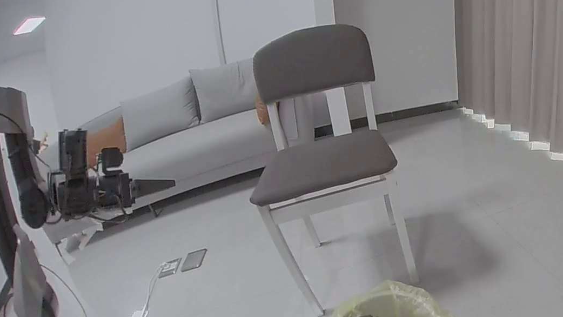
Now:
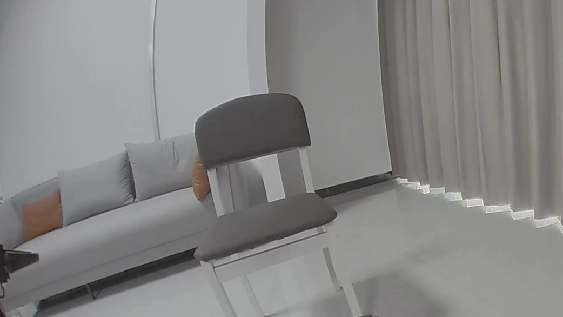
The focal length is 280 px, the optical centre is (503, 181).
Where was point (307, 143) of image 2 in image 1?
[370, 78]
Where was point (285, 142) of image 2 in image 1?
[347, 77]
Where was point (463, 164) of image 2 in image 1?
[533, 106]
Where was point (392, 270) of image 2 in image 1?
[448, 210]
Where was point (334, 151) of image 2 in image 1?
[400, 78]
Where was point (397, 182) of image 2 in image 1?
[463, 111]
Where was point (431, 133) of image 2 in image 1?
[503, 68]
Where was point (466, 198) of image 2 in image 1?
[531, 140]
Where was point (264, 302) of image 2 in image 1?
[321, 230]
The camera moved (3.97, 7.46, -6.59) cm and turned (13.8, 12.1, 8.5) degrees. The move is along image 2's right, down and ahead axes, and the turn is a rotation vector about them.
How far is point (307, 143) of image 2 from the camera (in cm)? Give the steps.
In image 1: (370, 78)
Lens distortion: too large to triangulate
Estimated depth: about 86.5 cm
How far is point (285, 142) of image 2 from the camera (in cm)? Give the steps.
In image 1: (347, 77)
Lens distortion: too large to triangulate
Estimated depth: about 80.6 cm
